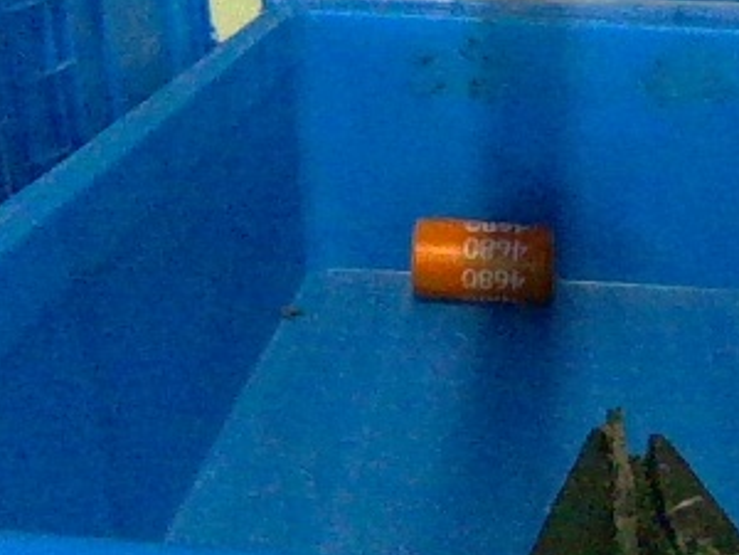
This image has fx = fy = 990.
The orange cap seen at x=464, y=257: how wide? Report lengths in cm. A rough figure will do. 4
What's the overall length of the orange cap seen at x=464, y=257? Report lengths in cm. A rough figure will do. 8
